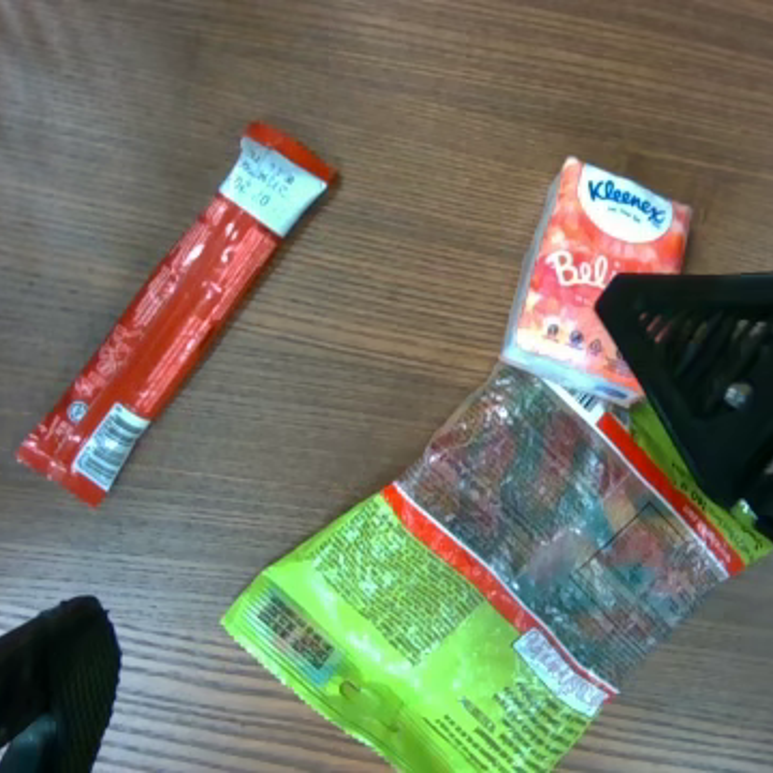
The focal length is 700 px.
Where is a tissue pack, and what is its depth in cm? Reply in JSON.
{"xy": [595, 267], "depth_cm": 23.5}
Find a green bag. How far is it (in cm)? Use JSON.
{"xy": [509, 567], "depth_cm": 26.1}
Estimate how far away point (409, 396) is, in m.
0.27
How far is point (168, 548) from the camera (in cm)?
26.6
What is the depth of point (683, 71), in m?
0.27
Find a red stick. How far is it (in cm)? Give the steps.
Position in the image: (177, 312)
Opposite edges: (57, 482), (297, 144)
Apparent size = √((297 - 57)² + (482 - 144)²) = 415 px
Real size ≈ 15.1 cm
Depth = focal length · real size / apparent size = 700 · 15.1 / 415 = 25.5 cm
